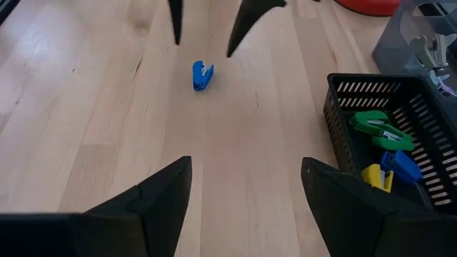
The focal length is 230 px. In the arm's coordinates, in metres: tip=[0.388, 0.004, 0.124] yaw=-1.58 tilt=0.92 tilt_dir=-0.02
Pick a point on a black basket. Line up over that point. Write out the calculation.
Black basket: at (397, 95)
Going straight down, the gripper lands at: (236, 221)
Offset right in the picture: about 0.195 m
Offset up in the picture: about 0.140 m
Picture right, in the arm's axes = (cos(yaw), sin(yaw)) = (cos(-1.58), sin(-1.58)) = (-0.009, -1.000)
Picture up, in the arm's axes = (-sin(yaw), cos(yaw)) = (1.000, -0.009)
Move = offset right * picture right + offset up * picture up = 0.195 * (-0.009, -1.000) + 0.140 * (1.000, -0.009) = (0.138, -0.196) m
New position = tip + move = (0.388, 0.004) + (0.138, -0.196) = (0.526, -0.192) m
Distance to move = sqrt(0.138^2 + (-0.196)^2) = 0.240 m
Lined up already (within 0.02 m)? 0.240 >= 0.02, so no
